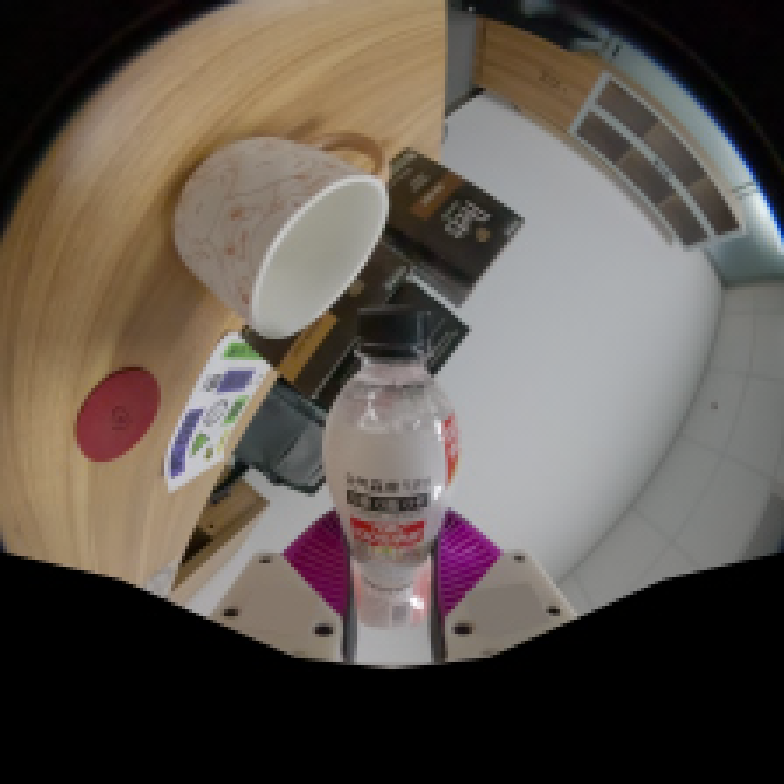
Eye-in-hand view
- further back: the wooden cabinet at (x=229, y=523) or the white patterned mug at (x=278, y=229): The wooden cabinet.
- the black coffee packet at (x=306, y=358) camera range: 25.7 cm.
